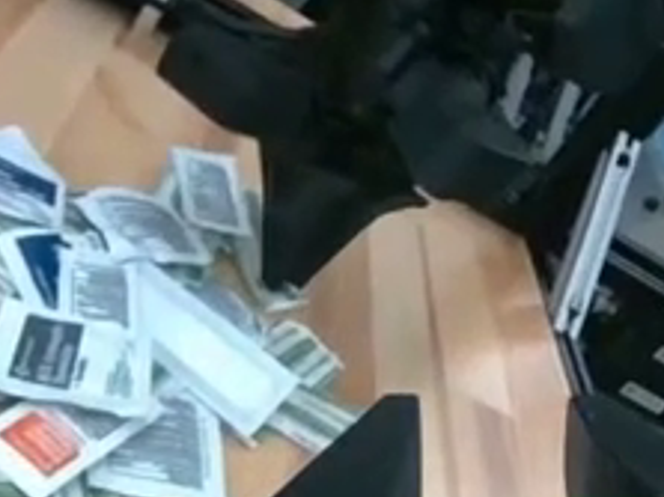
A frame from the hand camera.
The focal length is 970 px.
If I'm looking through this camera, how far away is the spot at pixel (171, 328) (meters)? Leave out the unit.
0.381
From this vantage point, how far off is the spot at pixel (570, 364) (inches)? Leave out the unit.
23.1
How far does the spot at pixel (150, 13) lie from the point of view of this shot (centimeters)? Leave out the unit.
60.7
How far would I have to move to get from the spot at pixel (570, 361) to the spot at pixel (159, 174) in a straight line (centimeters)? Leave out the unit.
27.5
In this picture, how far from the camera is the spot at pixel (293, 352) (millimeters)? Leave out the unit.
433
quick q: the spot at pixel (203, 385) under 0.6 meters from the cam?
yep
